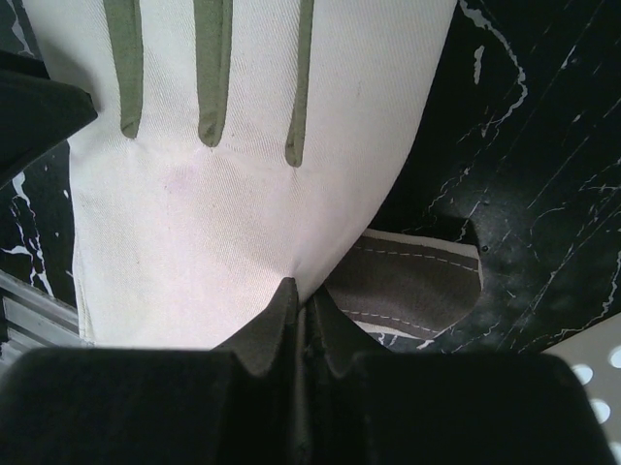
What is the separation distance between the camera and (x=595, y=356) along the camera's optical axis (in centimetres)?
12.9

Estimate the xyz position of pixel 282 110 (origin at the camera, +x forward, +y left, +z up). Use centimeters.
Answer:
(12.7, 0.9, 4.2)

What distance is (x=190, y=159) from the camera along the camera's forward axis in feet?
0.47

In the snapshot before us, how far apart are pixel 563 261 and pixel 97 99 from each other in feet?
0.60

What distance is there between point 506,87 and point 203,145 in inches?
4.10

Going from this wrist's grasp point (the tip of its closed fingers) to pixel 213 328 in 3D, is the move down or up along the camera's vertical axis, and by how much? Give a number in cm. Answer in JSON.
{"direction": "down", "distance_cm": 2.4}

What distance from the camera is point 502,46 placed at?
115mm

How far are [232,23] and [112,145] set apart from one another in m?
0.07

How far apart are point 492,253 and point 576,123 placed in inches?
2.01

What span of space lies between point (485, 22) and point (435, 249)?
74mm

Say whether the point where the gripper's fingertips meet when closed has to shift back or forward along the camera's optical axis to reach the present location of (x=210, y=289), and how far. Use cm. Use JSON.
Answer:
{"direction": "forward", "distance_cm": 2.1}

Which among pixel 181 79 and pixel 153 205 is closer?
pixel 181 79

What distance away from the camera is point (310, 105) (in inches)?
4.89

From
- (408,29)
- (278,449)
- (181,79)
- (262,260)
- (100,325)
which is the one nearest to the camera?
(278,449)

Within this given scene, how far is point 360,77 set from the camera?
0.12 metres

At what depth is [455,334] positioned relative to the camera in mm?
163

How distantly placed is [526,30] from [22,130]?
162 mm

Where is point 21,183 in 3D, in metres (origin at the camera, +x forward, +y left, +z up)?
(0.202, 0.156, 0.029)

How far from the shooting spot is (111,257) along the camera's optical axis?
17.7 cm

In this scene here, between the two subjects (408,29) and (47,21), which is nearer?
(408,29)

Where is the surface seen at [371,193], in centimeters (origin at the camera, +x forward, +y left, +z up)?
(13.2, -2.1, 1.5)

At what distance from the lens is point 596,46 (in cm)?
10.9

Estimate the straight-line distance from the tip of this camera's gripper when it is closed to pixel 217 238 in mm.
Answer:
41

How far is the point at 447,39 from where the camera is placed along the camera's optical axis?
118 millimetres

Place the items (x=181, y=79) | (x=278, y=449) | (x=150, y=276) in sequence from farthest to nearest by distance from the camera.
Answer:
(x=150, y=276) > (x=181, y=79) > (x=278, y=449)

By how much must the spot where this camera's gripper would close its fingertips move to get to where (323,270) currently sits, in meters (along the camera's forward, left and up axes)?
(-0.012, -0.007, 0.007)

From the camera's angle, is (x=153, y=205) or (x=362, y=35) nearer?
(x=362, y=35)
